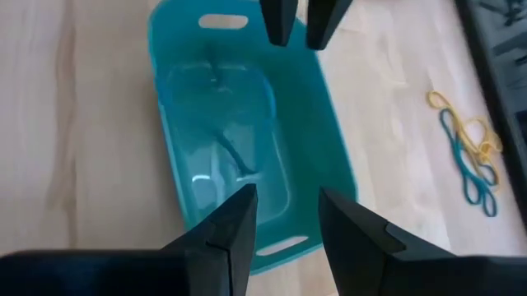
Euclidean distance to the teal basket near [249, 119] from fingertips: 11.3cm
